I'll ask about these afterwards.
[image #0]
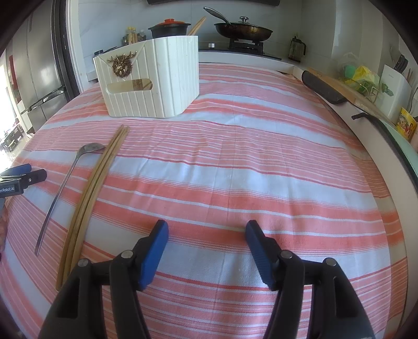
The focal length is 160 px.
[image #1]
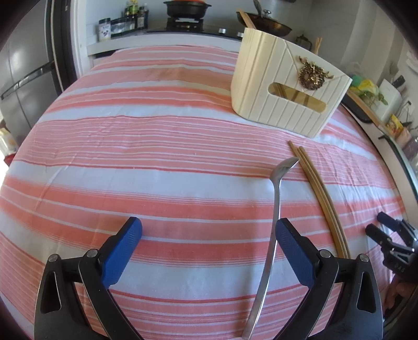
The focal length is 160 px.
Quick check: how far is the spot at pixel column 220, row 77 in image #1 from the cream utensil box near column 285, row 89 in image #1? Approximately 6.6 inches
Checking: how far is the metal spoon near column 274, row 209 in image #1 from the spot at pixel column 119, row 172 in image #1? Approximately 5.8 inches
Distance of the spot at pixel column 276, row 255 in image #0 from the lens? Approximately 2.9 inches
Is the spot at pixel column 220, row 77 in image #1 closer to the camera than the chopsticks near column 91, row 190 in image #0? No
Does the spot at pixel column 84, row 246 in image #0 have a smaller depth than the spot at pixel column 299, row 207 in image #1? Yes
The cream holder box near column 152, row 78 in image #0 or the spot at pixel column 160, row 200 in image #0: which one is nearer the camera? The spot at pixel column 160, row 200 in image #0
